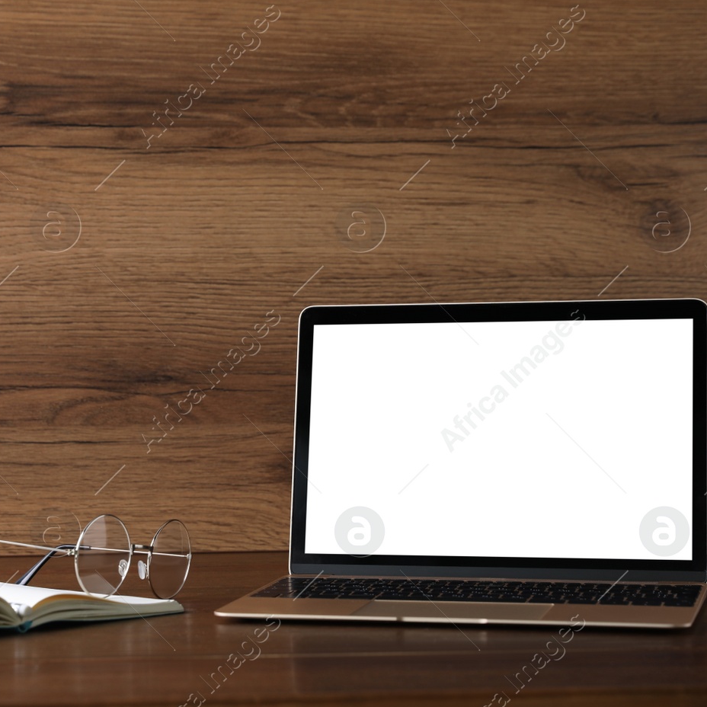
Input: Ignore everything else; how wide is the laptop?
A. 293 millimeters
B. 167 millimeters
C. 95 millimeters
D. 54 millimeters
Output: A
Input: Could you work out the distance between the round eyeglass lens seen at (102, 555) and the eyeglasses seen at (110, 556) (millimetres)?
Output: 6 millimeters.
Input: distance from camera to the eyeglasses?
A. 302 millimeters
B. 968 millimeters
C. 541 millimeters
D. 1731 millimeters
Output: B
Input: Please report the distance between the lens and the round eyeglass lens seen at (102, 555).
A. 1644 millimeters
B. 570 millimeters
C. 968 millimeters
Output: C
